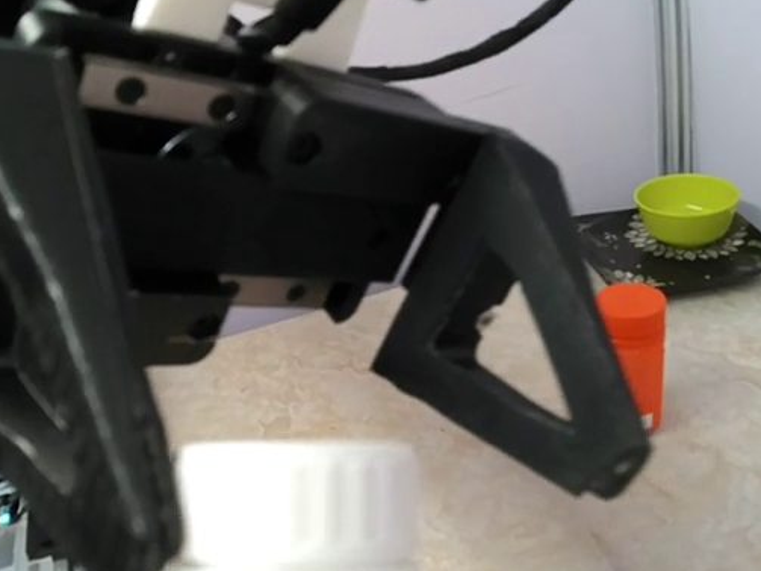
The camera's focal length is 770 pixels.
The displacement taking the white bottle at (298, 550) to the cap at (276, 502), expressed in the camera's left/right, up/down and forward/back, is 2 mm to the left, 5 mm up and 2 mm forward.
The photo shows the orange bottle at (631, 308), relative to the white bottle at (298, 550), on the right.
depth from camera, the white bottle at (298, 550) vs the orange bottle at (631, 308): closer
